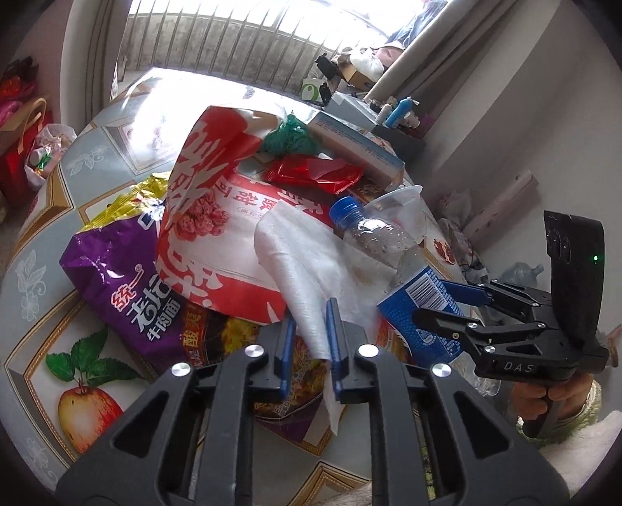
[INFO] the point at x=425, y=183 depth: 1.385 m
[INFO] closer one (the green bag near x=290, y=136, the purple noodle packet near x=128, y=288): The purple noodle packet
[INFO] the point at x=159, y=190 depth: 0.167 m
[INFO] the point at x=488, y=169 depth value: 1.372 m
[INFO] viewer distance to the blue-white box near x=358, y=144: 0.278 m
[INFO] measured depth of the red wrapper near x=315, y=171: 0.270 m
